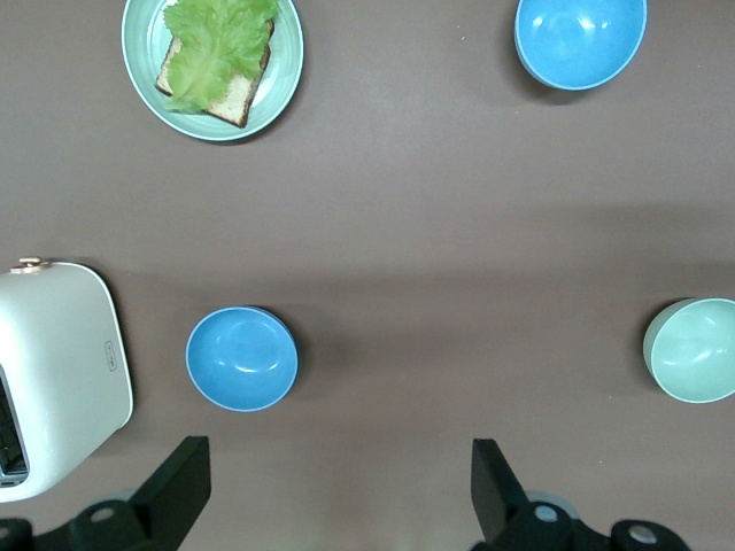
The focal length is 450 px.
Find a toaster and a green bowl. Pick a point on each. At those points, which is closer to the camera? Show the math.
Toaster: at (64, 378), depth ≈ 47.0 cm
Green bowl: at (690, 338), depth ≈ 57.6 cm
Compare the depths: 47.0 < 57.6
Closer to the camera: toaster
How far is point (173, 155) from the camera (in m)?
0.532
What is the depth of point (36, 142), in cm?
52.9
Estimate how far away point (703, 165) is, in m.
0.532
